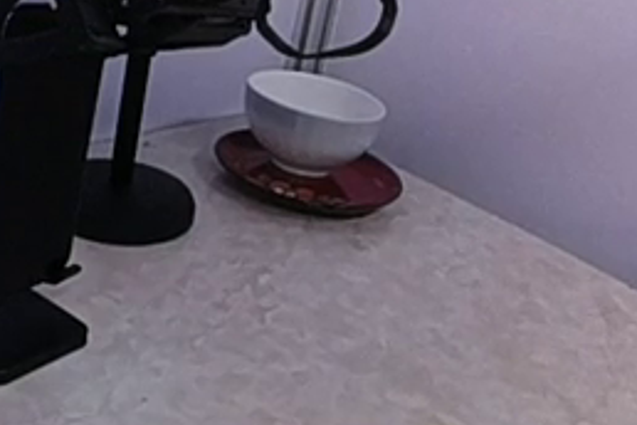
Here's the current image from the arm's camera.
Looking at the picture, what's the actual width of the white bowl? Roughly is fine.
4 in.
Which of these two is further from the camera: the red saucer, the black stand at (132, 201)?
The red saucer.
Camera distance of the white bowl? Roughly is fine.
26 in.
